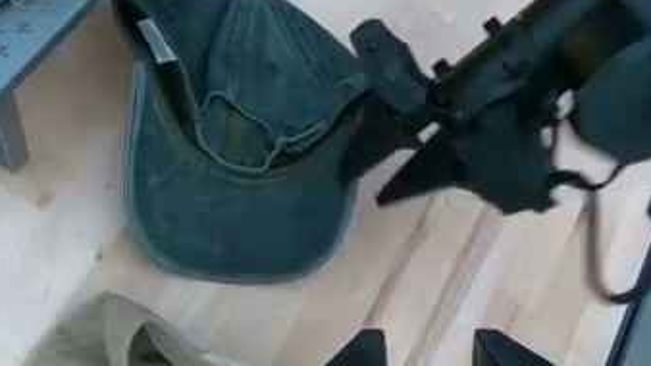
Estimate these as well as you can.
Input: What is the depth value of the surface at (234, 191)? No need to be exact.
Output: 461 mm
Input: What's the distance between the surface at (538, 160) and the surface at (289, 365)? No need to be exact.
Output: 232 mm
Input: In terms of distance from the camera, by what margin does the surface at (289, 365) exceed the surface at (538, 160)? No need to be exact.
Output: 95 mm
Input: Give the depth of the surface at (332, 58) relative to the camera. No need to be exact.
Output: 510 mm
